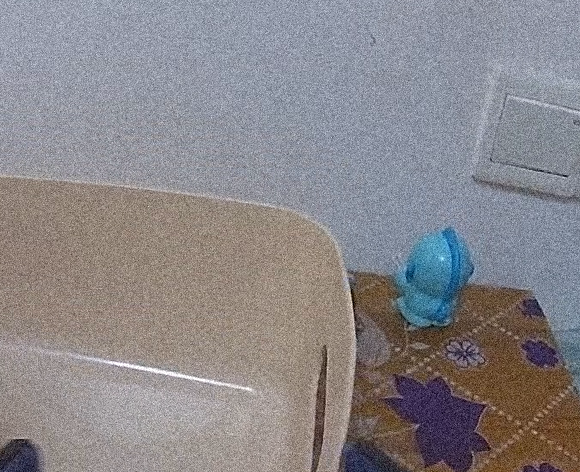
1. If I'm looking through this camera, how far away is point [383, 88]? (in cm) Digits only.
43.2
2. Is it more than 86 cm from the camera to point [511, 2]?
No.
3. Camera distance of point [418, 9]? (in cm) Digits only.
40.3
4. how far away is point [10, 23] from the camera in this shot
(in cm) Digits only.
39.8
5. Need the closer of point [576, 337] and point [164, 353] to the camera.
point [164, 353]
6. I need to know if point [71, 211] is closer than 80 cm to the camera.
Yes.
